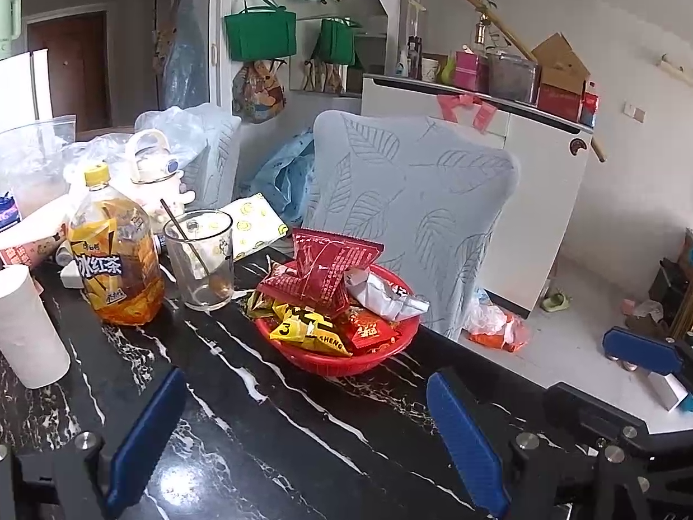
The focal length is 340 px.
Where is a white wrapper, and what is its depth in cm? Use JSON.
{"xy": [387, 292], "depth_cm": 32.5}
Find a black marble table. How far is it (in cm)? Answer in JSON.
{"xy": [248, 457], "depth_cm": 27.0}
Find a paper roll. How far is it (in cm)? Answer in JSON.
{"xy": [23, 326], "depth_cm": 26.3}
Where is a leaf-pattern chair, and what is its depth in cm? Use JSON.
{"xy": [411, 210], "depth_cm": 64.0}
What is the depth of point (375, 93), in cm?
155.6
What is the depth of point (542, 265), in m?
1.374
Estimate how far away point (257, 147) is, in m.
2.095
